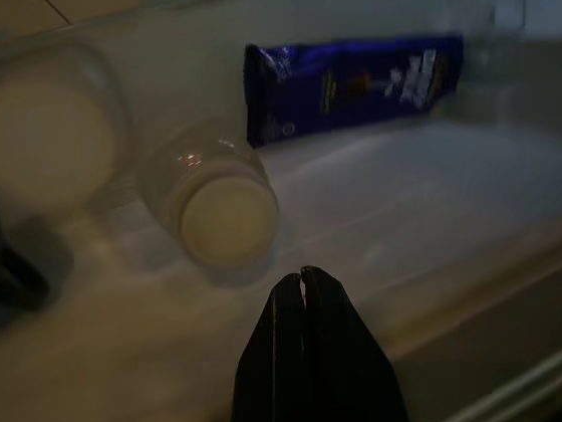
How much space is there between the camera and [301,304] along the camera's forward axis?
0.086 m

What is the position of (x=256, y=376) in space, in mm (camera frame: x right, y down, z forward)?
(-4, 29, 70)

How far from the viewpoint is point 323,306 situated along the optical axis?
0.082m

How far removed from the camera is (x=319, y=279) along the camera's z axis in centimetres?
9.1

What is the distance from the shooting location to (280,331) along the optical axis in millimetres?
79

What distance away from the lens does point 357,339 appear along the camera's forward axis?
0.251 ft

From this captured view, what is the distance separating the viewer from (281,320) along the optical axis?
82 millimetres

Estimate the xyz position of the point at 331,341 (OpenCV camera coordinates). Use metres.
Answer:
(0.009, 0.024, 0.075)

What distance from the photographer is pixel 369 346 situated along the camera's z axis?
0.076 m

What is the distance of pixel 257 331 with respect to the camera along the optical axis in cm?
8.0

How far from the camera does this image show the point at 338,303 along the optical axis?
0.278 ft
